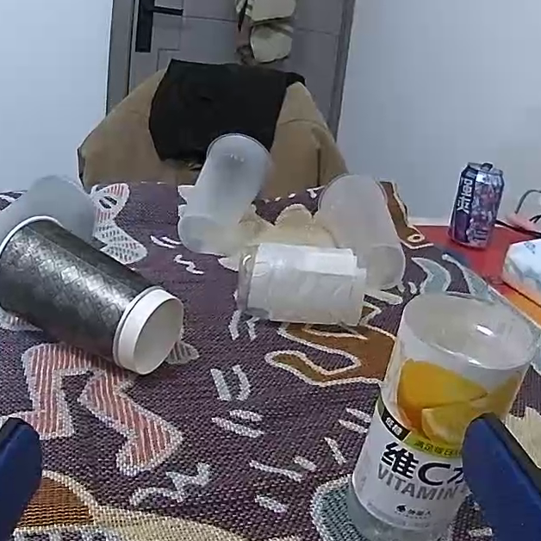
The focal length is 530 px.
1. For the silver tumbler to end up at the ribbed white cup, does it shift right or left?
Right
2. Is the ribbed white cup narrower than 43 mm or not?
No
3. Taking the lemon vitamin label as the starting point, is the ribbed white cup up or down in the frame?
Up
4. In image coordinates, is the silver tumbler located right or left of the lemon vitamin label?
Left
